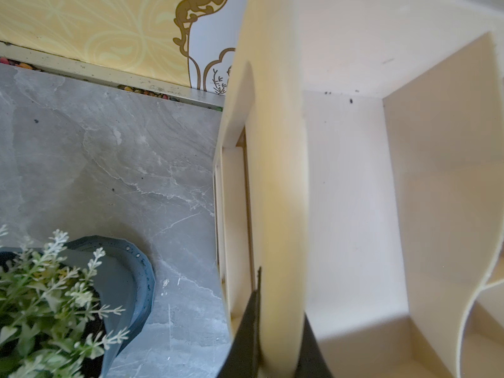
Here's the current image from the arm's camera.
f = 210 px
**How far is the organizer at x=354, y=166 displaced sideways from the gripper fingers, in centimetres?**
Right 6.0 cm.

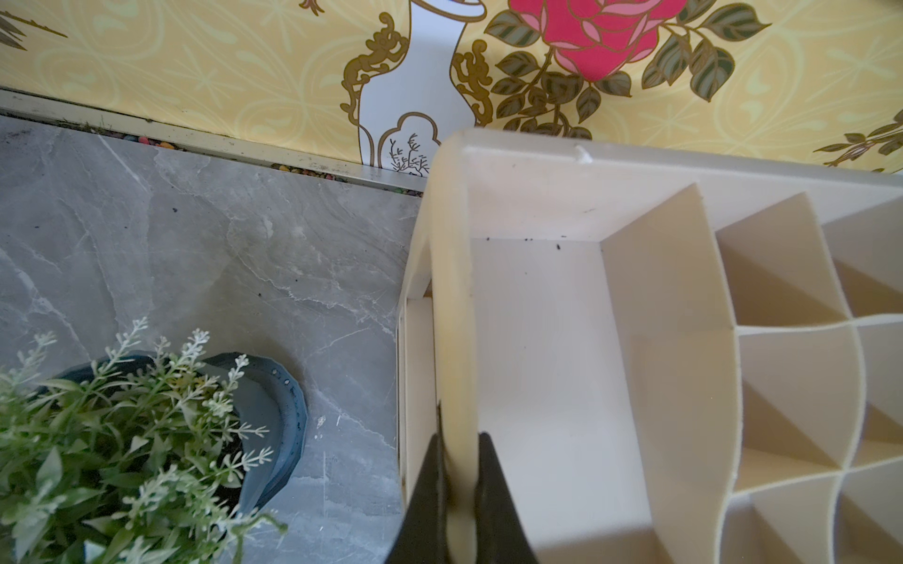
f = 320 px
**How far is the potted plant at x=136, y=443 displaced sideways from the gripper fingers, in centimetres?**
Left 15.2 cm.

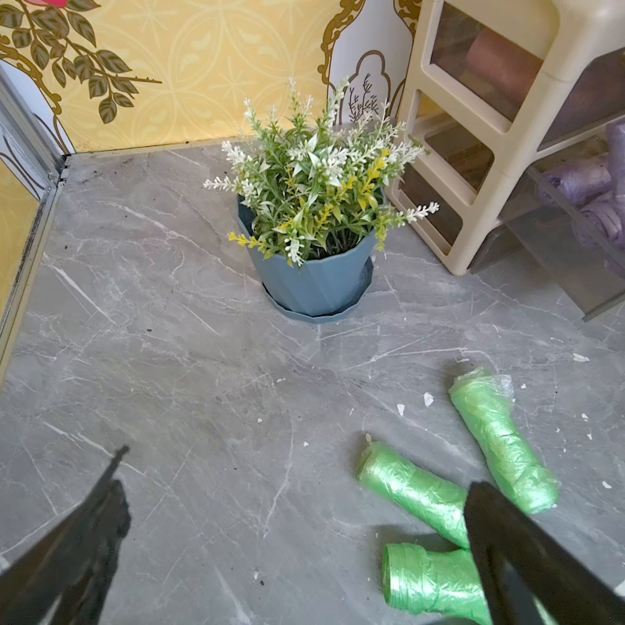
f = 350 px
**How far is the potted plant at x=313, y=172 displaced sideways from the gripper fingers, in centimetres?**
Right 1.6 cm.

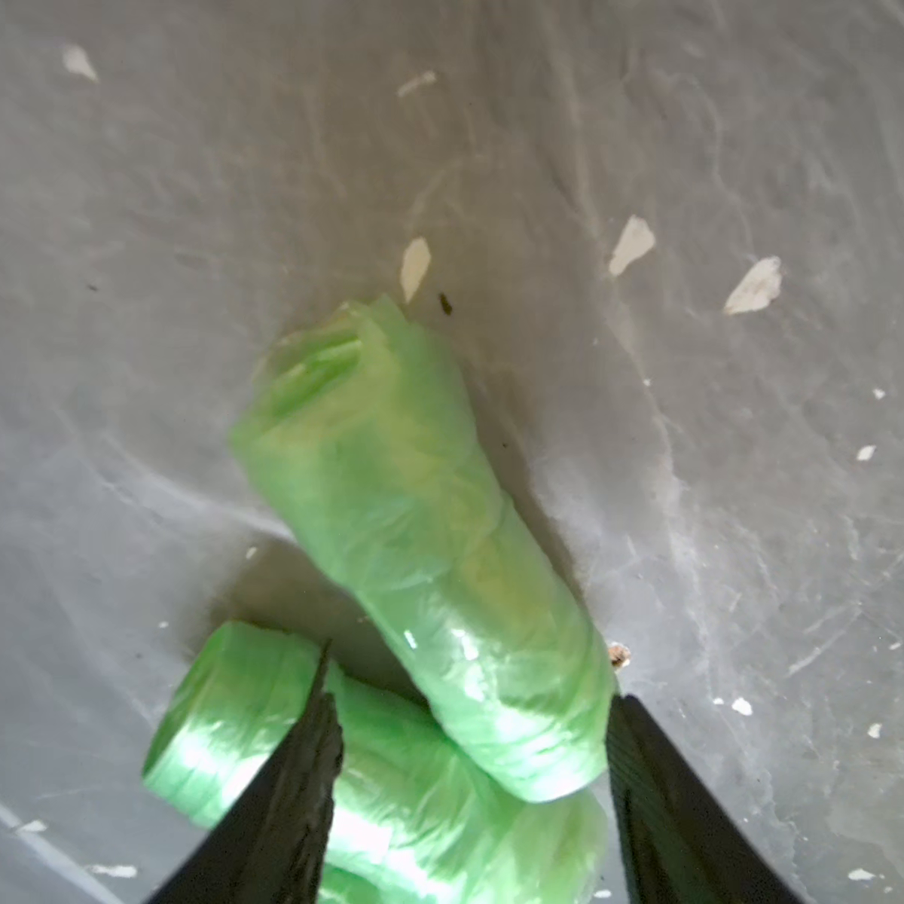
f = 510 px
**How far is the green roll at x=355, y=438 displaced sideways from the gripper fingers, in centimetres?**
Left 1.7 cm.

